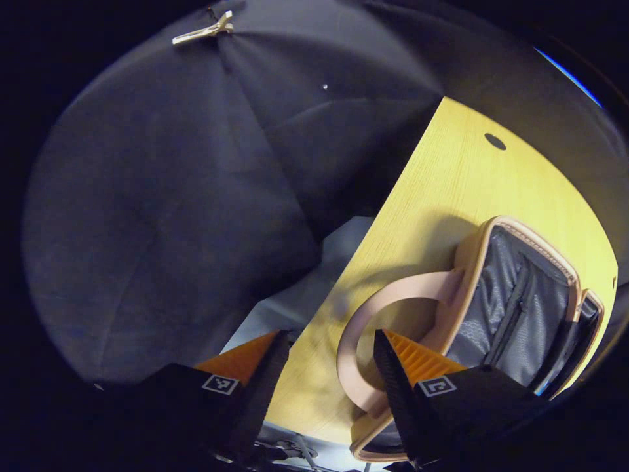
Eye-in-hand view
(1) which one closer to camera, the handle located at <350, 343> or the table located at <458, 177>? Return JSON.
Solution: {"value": "handle"}
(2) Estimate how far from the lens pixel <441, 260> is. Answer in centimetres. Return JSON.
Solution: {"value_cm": 21.0}
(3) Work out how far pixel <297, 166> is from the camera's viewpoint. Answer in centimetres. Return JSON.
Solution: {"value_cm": 45.6}
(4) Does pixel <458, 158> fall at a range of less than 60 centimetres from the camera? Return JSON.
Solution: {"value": true}
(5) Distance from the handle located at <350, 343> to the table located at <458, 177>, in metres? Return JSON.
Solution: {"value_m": 0.300}
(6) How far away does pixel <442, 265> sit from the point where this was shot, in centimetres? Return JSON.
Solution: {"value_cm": 20.7}
